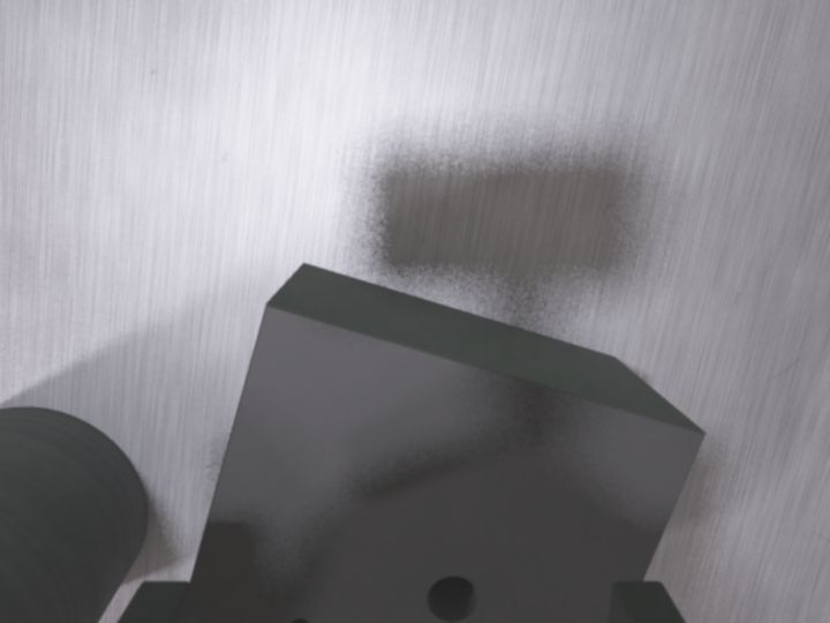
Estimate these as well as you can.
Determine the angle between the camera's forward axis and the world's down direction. Roughly 12 degrees.
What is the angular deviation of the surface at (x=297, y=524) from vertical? Roughly 90 degrees.
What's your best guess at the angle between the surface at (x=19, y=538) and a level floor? Roughly 89 degrees.
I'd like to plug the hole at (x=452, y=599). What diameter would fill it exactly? Roughly 1.1 cm.
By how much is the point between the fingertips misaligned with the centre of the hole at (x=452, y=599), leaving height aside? Roughly 2.0 cm.
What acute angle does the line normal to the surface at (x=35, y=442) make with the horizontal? Roughly 1 degree.
